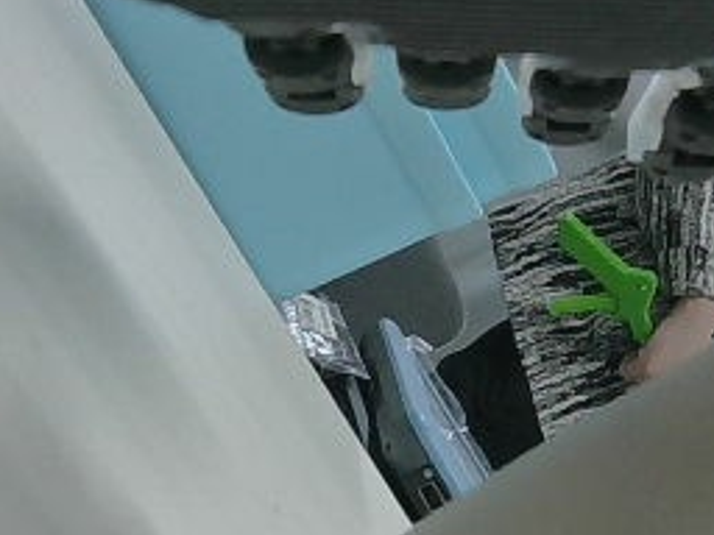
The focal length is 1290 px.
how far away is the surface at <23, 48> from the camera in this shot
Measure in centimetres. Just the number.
34.7

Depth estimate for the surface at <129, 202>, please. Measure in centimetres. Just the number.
36.6

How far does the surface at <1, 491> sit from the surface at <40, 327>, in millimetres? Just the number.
60

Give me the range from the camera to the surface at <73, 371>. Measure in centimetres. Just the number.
24.9

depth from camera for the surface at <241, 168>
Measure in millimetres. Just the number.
489

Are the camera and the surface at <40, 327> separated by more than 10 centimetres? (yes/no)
yes

